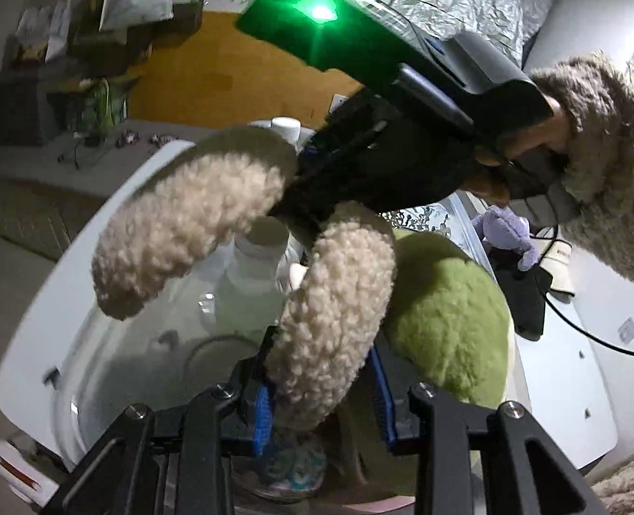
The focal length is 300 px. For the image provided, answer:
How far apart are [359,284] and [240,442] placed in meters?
0.059

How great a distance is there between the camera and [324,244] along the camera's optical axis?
0.095 meters

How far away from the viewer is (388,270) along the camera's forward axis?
0.096m

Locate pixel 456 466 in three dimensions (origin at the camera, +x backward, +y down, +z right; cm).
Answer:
(-5.0, 4.8, 3.2)

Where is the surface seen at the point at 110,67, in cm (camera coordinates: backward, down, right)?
(-81.8, -80.0, -87.4)

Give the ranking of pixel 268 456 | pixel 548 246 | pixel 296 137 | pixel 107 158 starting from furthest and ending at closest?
1. pixel 107 158
2. pixel 548 246
3. pixel 296 137
4. pixel 268 456

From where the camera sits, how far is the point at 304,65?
0.953 meters

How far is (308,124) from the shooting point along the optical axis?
112.7 centimetres

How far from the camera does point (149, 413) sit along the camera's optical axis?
68mm

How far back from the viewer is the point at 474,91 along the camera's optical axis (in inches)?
2.68

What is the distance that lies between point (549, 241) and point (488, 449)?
0.836 meters

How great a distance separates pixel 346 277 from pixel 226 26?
1215mm

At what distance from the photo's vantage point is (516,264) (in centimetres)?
52.8

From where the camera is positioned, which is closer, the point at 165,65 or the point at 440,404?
the point at 440,404

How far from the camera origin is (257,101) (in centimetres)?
105.7

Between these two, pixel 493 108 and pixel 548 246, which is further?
pixel 548 246

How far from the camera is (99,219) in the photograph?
0.407 meters

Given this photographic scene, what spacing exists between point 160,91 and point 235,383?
4.447ft

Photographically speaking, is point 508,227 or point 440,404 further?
point 508,227

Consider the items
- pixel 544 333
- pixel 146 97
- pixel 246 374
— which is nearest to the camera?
pixel 246 374

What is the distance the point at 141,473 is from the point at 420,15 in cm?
129.6

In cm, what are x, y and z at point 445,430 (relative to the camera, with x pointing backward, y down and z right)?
(-6.2, 4.5, 3.3)

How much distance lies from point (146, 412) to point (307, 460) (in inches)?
5.28
